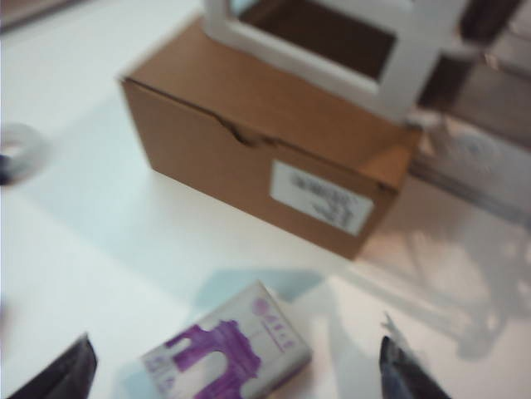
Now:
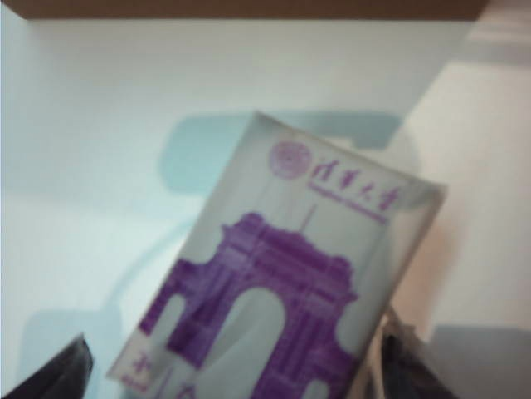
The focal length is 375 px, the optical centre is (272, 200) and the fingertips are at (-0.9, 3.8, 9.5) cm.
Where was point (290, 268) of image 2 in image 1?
[237, 351]
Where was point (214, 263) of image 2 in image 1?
[209, 333]
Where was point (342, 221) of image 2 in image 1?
[267, 343]
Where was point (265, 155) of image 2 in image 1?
[250, 299]
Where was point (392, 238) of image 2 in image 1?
[282, 360]
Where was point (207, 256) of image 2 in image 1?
[208, 329]
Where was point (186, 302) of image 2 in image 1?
[190, 343]
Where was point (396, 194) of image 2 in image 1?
[292, 344]
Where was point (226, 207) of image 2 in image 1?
[225, 313]
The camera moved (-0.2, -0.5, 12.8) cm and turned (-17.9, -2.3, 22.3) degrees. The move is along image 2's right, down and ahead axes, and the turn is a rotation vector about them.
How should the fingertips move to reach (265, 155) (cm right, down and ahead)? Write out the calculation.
In image 1: (250, 299)
Lens distortion: too large to triangulate
Depth by eye ≈ 9.5 cm
Right of the camera = (x - centre x) · depth / focal length = (265 - 272) · 9.5 / 375 = -0.2 cm
Down from the camera = (y - centre y) · depth / focal length = (155 - 200) · 9.5 / 375 = -1.1 cm
From the fingertips = (right, down, depth) - fingertips = (-0.2, -1.1, 9.5) - (-0.9, 3.8, 9.5) = (0.7, -4.9, 0.0) cm
Would closing now pinch that exact spot? no
